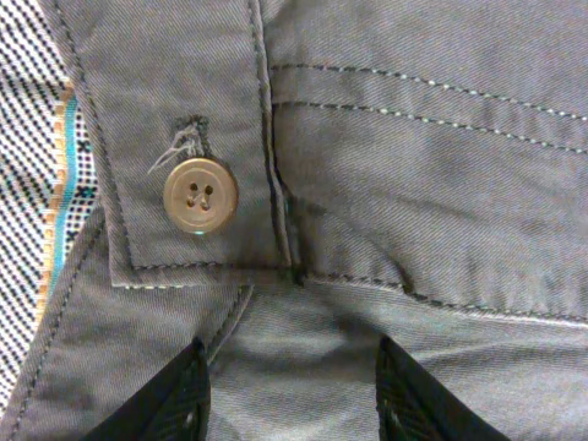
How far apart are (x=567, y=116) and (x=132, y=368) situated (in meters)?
0.13

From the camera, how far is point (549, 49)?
0.334 ft

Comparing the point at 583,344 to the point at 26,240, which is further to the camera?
the point at 583,344

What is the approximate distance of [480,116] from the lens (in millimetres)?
100

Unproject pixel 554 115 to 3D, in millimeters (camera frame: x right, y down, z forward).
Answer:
(69, -28, 104)

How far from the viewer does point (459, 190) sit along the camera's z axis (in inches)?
3.88

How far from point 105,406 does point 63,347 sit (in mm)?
18

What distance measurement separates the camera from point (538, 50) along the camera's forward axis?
0.10 m

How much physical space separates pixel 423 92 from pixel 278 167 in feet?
0.13

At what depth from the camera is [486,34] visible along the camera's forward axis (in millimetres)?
100

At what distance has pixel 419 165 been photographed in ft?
0.32

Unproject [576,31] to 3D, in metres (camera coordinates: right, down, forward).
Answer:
(0.073, -0.049, 0.101)

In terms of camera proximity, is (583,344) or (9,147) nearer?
(9,147)

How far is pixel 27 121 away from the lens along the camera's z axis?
0.286 feet

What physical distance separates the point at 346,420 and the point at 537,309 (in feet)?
0.20

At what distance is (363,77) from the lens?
96mm

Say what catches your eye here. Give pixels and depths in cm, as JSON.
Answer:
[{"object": "pale four-hole button", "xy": [200, 195], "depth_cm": 9.1}]
